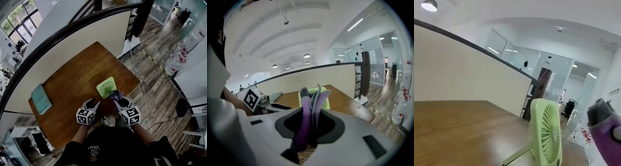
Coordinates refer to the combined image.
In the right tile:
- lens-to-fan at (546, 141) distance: 14 centimeters
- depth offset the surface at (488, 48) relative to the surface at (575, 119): 62 centimeters
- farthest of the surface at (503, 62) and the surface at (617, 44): the surface at (617, 44)
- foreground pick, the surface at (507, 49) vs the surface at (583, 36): the surface at (583, 36)
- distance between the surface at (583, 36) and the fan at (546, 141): 405 centimeters
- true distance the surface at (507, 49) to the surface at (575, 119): 378 centimeters
